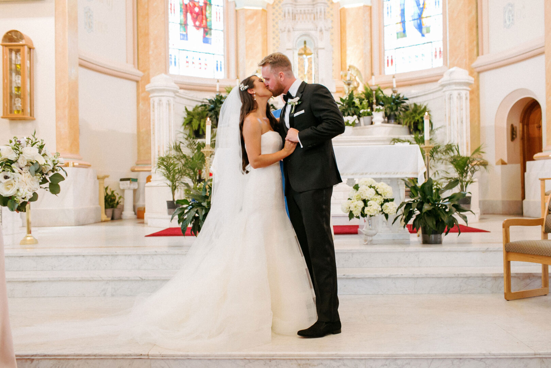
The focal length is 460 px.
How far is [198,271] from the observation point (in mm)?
2984

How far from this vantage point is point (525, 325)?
293 centimetres

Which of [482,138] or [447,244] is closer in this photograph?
[447,244]

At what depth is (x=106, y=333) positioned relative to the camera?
113 inches

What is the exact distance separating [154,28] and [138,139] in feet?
8.25

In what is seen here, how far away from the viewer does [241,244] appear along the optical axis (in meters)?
2.91

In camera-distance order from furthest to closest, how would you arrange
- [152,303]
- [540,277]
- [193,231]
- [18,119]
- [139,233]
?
1. [18,119]
2. [139,233]
3. [193,231]
4. [540,277]
5. [152,303]

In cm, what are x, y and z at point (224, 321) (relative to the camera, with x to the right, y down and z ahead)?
(-30, 80, 270)

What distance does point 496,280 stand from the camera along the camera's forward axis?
393 cm

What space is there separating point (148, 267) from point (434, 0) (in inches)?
360

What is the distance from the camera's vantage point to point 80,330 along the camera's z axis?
2.94 meters

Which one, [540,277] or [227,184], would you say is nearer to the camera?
[227,184]

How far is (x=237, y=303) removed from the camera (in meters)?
2.74

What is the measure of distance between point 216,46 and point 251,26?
0.99 meters

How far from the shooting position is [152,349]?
2590 mm

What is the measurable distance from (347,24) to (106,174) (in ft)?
21.2

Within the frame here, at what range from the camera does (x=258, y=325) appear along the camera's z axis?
2.71m

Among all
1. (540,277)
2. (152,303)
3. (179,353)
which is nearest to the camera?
(179,353)

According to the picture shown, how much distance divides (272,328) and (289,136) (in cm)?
118

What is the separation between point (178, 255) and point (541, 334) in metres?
3.03

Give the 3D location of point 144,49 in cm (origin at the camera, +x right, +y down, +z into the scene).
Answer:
(-297, -304, 1047)

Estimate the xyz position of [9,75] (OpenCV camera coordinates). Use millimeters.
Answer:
(-4372, -1776, 7613)
